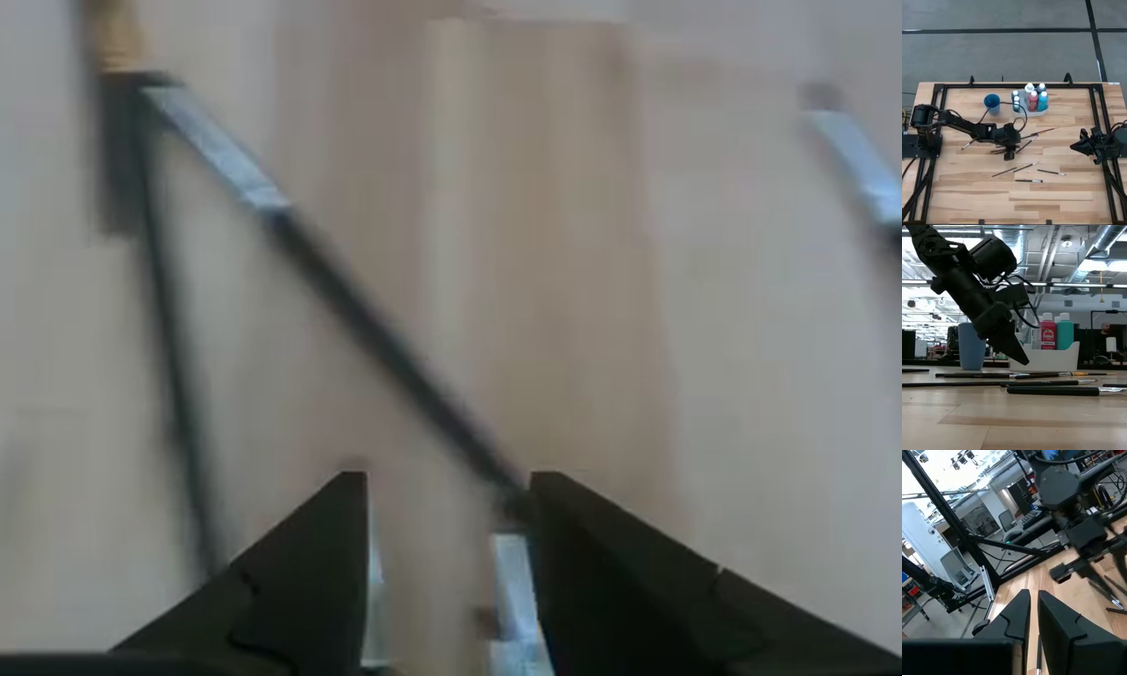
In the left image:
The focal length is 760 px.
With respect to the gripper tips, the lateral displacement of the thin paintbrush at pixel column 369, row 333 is 1.5 cm left.
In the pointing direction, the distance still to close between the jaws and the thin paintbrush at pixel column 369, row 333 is 4.3 cm.
